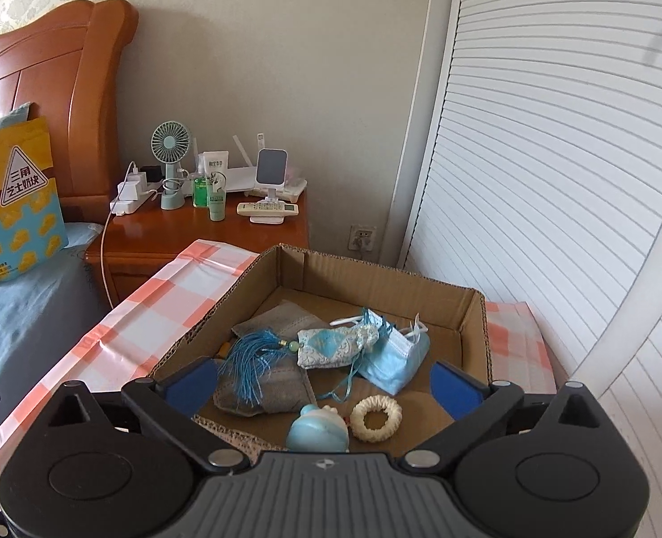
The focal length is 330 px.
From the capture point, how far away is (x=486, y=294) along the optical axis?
601 mm

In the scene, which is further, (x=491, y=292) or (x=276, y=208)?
(x=276, y=208)

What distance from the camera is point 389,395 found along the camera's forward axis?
0.948 feet

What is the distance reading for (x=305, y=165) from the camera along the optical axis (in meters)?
0.937

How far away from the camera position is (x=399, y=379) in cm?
28.0

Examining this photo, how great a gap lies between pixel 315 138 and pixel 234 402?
2.639ft

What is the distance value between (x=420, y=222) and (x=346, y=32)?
23.08 inches

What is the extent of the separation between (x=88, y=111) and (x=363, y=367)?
823 millimetres

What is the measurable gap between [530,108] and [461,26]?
396 mm

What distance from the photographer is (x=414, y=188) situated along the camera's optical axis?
3.201 ft

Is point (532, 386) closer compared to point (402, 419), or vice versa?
point (402, 419)

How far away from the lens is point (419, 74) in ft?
2.597

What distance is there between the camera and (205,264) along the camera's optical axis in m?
0.465

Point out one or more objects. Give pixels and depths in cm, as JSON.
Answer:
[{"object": "blue face mask", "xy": [394, 357], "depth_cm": 28.2}, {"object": "patterned sachet", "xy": [331, 346], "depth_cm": 29.4}, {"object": "grey cloth", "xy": [264, 389], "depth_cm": 26.1}, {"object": "blue tassel", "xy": [251, 366], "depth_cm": 27.0}, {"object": "cream scrunchie", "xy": [376, 418], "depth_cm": 26.9}, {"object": "light blue soft toy", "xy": [318, 431], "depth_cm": 21.5}]

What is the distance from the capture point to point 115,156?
70.0cm

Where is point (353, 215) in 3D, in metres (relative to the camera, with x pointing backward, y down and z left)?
(-1.046, -0.168, -0.071)

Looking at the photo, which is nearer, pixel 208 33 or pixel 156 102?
pixel 208 33

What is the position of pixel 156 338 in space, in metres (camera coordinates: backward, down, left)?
(-0.337, 0.077, 0.199)
